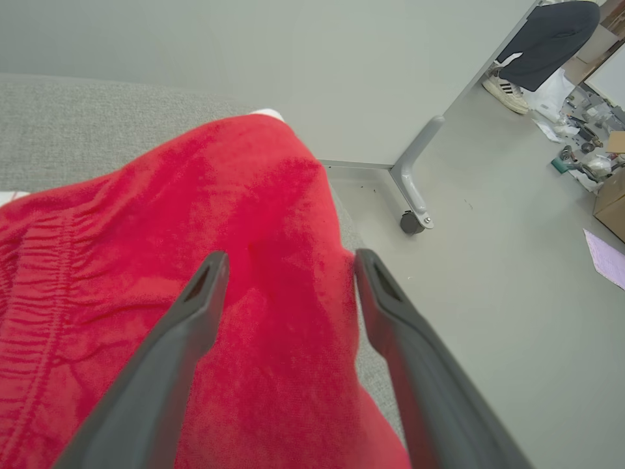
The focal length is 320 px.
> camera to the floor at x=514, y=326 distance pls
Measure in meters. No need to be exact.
Estimated at 0.83 m.
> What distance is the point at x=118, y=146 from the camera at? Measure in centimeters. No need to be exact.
20 cm.
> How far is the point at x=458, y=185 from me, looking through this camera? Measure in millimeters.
1093 mm, roughly.
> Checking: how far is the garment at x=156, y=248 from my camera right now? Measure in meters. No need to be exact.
It's about 0.12 m away.
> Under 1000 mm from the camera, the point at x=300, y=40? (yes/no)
Yes
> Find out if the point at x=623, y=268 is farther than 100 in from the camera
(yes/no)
No
